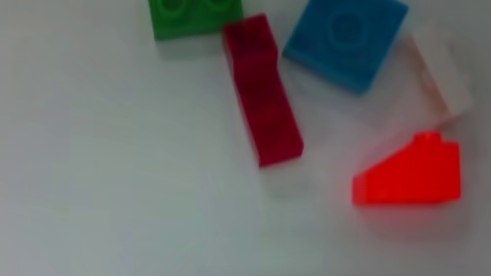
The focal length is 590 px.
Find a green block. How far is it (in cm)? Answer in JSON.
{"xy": [194, 7], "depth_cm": 20.6}
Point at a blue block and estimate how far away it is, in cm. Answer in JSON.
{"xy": [345, 32], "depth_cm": 20.5}
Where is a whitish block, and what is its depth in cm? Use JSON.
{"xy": [441, 73], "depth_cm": 20.4}
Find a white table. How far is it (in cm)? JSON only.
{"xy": [30, 221], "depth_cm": 20.7}
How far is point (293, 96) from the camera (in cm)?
21.3
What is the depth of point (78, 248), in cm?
20.7
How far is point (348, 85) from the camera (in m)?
0.207
